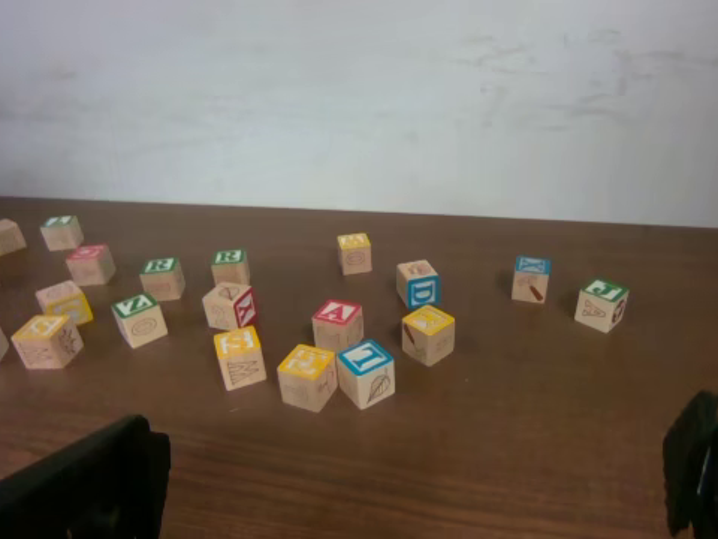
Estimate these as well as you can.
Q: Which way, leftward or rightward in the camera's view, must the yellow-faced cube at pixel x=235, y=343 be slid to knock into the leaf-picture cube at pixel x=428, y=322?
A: Rightward
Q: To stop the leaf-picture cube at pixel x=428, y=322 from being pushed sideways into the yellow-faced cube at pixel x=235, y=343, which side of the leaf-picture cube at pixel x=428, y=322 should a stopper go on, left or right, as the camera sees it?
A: Left
